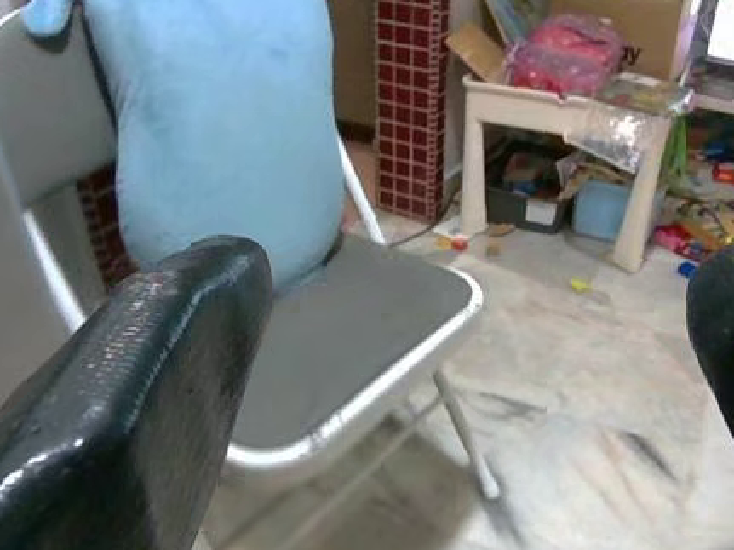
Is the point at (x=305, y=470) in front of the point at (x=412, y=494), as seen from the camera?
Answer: yep
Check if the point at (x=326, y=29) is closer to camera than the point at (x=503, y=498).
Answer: yep
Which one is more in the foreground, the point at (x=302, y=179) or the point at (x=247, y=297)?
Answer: That would be the point at (x=247, y=297).
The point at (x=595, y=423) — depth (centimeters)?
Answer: 121.7 cm or so.
